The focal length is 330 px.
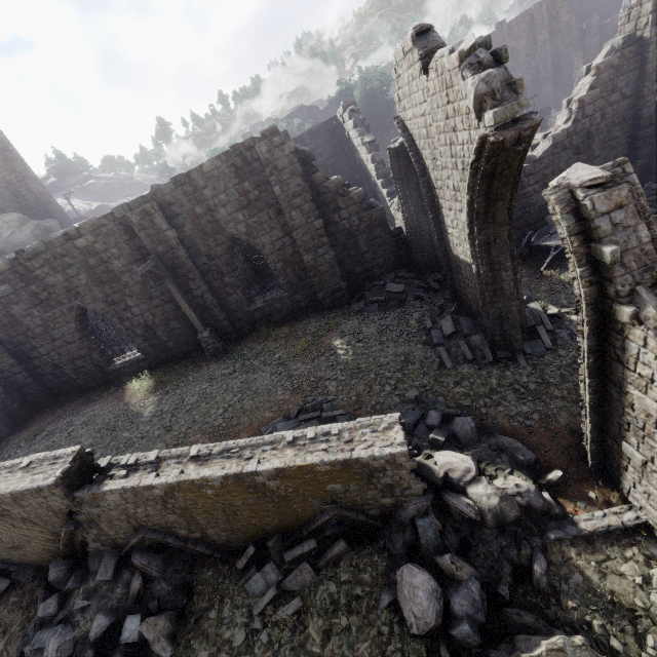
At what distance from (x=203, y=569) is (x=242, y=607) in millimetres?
1261

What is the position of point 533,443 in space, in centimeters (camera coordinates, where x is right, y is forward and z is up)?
(442, 710, -250)

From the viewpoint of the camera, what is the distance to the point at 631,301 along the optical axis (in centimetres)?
424

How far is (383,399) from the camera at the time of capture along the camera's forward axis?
9188mm

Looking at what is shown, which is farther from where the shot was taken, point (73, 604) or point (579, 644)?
point (73, 604)

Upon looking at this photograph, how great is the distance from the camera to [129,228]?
12969mm

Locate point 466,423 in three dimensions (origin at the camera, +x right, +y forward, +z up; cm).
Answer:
(304, 723, -209)

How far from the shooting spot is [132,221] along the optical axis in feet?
41.2

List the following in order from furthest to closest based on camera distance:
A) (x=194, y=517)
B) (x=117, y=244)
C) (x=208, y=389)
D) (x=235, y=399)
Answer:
(x=117, y=244) > (x=208, y=389) > (x=235, y=399) > (x=194, y=517)

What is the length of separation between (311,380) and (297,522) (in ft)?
15.2

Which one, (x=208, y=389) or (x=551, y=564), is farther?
(x=208, y=389)

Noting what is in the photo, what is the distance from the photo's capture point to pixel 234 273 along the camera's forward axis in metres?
14.5

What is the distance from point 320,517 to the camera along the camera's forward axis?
6512 mm

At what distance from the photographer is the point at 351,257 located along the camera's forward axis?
566 inches

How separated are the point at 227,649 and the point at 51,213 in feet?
165

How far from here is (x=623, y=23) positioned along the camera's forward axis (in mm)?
11992

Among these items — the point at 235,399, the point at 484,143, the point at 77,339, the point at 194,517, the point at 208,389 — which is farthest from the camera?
the point at 77,339

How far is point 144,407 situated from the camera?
12766 millimetres

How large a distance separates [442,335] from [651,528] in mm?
6004

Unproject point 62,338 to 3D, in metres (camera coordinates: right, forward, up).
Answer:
(-12.02, 14.83, -0.44)

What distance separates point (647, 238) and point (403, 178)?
29.9 ft

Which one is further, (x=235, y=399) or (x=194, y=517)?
(x=235, y=399)

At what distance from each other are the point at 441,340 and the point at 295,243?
24.0 feet
